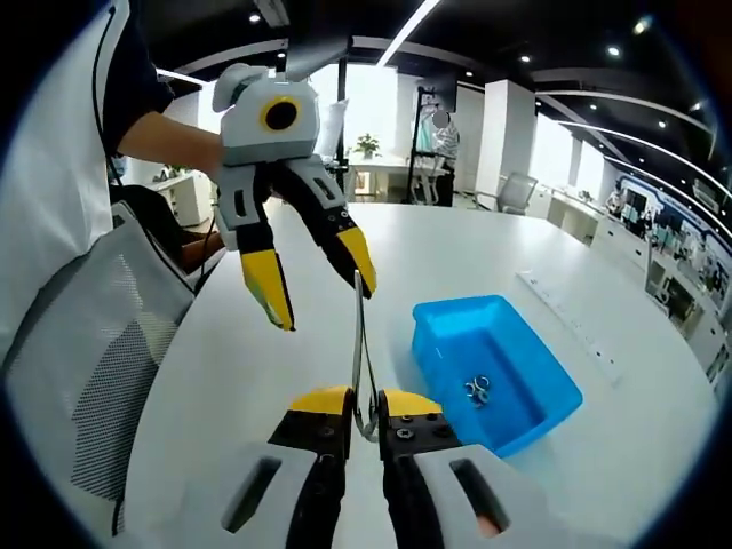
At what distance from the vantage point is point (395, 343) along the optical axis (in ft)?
0.867

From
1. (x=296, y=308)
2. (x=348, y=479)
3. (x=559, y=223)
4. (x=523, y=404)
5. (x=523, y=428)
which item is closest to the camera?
(x=348, y=479)

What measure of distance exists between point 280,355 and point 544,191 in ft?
10.690

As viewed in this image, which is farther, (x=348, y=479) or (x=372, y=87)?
(x=372, y=87)

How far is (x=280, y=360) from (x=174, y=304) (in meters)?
0.195

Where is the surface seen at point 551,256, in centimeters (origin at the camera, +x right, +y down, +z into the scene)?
(49.8, -6.2, 51.3)

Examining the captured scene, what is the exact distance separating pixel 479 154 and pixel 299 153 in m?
4.808

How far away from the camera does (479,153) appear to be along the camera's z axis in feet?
12.077

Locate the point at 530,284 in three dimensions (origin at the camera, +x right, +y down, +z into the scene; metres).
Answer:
(0.308, 0.008, 0.384)

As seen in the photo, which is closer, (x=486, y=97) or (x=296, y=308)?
(x=296, y=308)

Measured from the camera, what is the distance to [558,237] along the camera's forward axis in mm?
680

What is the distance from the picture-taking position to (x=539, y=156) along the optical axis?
3403mm

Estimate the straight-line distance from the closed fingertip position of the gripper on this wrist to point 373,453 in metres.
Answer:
0.083

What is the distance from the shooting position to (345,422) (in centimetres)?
7.8

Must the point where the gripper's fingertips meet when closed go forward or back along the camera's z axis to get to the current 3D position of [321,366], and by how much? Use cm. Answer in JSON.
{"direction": "forward", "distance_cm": 10.5}

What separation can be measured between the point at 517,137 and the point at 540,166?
1050 millimetres

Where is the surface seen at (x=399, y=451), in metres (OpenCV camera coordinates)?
(0.010, 0.053, 0.061)

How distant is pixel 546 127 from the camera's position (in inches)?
123.83

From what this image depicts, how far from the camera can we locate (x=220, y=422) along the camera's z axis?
159mm

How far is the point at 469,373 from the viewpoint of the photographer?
0.226 metres

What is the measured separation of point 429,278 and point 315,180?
0.264m

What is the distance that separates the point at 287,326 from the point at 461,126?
4800 mm

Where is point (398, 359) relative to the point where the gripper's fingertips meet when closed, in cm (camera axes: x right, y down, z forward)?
(2.9, 2.2, 11.8)

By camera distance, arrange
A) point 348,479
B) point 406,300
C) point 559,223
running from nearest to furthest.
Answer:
point 348,479
point 406,300
point 559,223

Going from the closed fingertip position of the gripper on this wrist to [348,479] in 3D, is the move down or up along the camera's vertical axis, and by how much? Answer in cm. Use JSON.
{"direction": "down", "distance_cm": 8.8}

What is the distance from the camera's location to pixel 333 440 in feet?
0.208

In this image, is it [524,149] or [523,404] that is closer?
[523,404]
